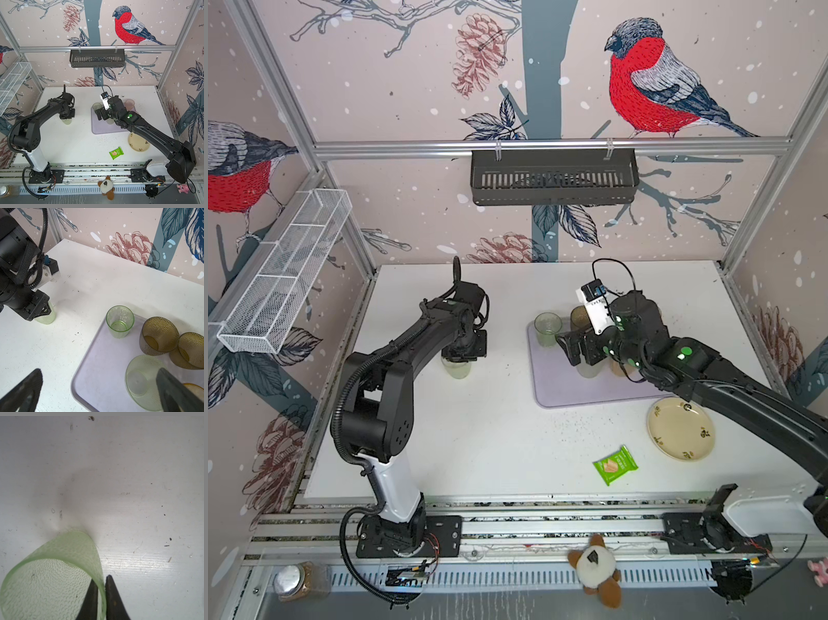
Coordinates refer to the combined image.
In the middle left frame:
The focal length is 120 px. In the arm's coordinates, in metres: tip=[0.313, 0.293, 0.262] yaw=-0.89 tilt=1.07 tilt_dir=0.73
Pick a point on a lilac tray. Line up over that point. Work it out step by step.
Lilac tray: pixel (96, 367)
Going straight down, the gripper lands at: (108, 386)
Offset right in the image ≈ -0.032 m
Offset up in the image ≈ 0.043 m
Image right, in the arm's axes = (cos(yaw), sin(yaw)) = (cos(-0.89), sin(-0.89)) = (0.629, -0.777)
Image up, in the arm's axes = (-sin(yaw), cos(yaw)) = (0.777, 0.629)
Move = offset right × image right + offset up × image up = -0.032 × (0.629, -0.777) + 0.043 × (0.777, 0.629) = (0.013, 0.052) m
Target = tip + move = (0.313, 0.293) + (0.013, 0.052) = (0.326, 0.345) m
Distance to move = √(0.013² + 0.052²) = 0.054 m
Already lined up (within 0.02 m)? 0.054 ≥ 0.02, so no
